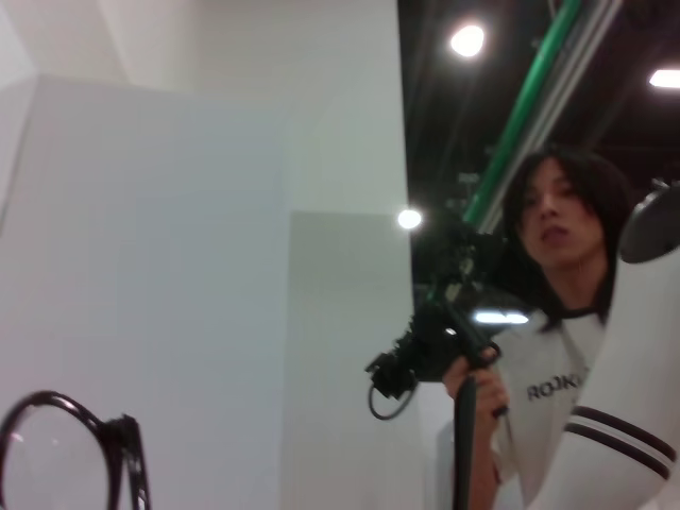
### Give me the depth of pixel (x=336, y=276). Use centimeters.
About 186.5 cm.

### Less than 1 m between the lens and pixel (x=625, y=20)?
no

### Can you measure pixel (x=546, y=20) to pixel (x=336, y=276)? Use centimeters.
approx 204.8 cm

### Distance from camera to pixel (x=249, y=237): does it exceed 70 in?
no

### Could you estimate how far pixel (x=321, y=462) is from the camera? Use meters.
Estimated at 1.647 m.

